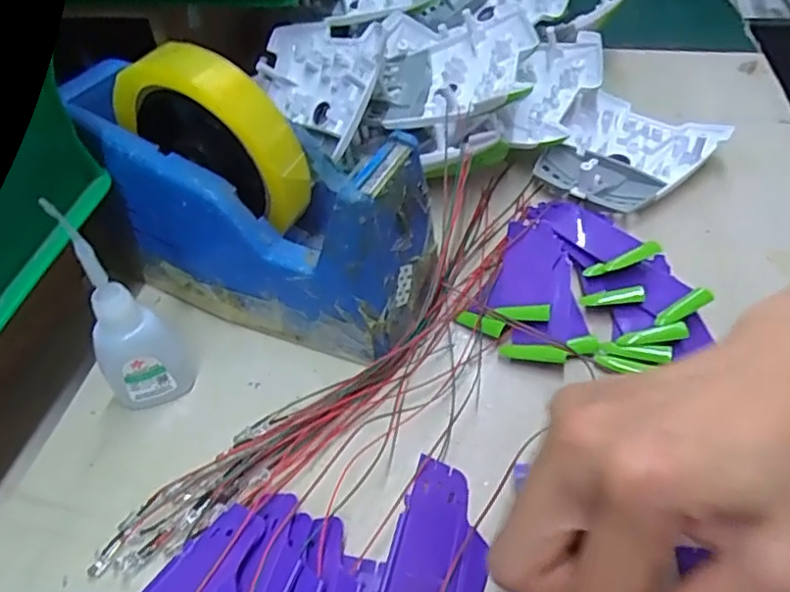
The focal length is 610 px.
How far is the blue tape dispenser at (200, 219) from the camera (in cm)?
29.9
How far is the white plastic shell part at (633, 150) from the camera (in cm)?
39.8
